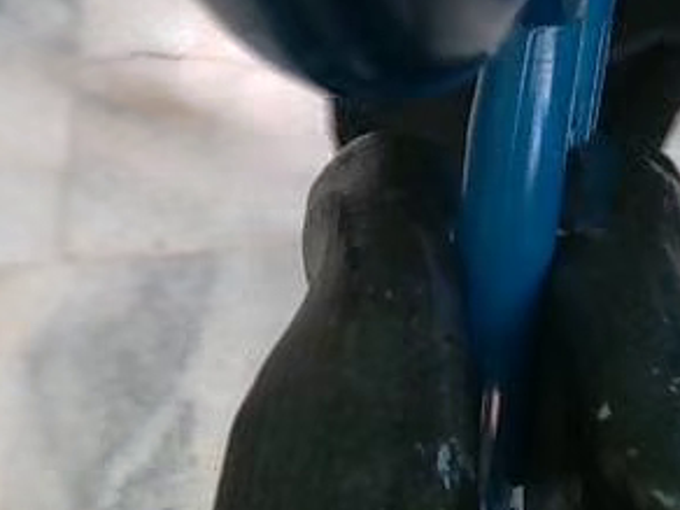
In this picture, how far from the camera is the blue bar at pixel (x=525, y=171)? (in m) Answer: approx. 0.075 m
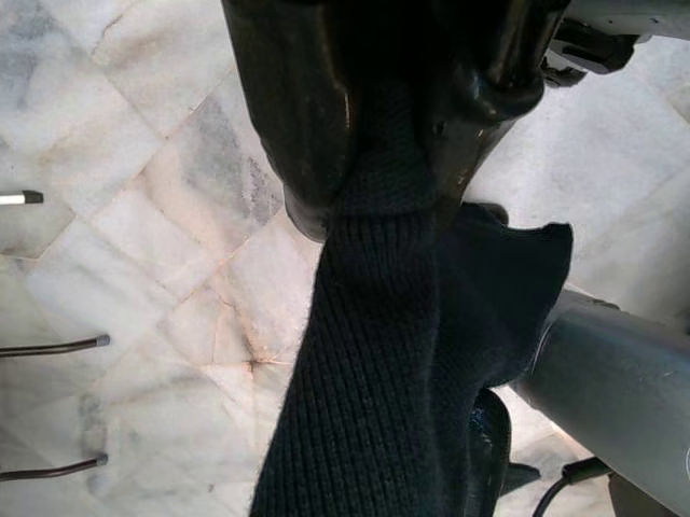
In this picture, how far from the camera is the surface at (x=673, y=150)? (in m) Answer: approx. 0.657 m
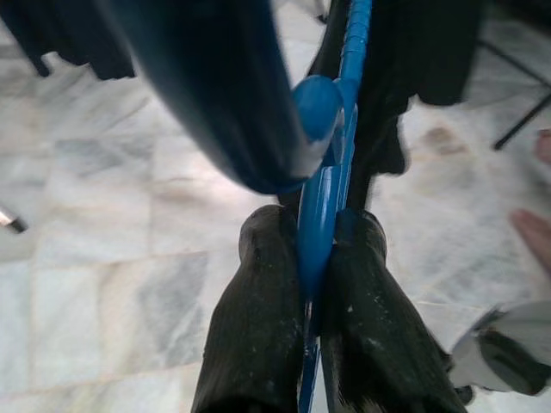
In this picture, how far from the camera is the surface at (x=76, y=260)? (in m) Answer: approx. 0.800 m
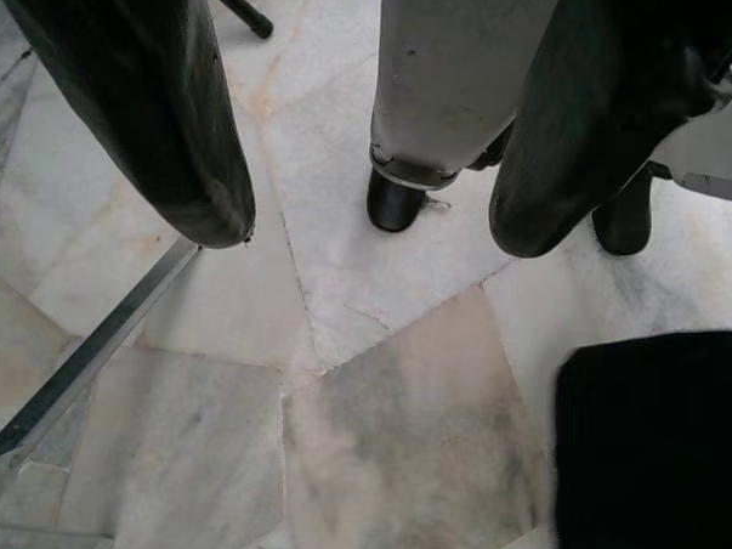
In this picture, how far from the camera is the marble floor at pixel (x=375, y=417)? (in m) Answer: approx. 0.610 m
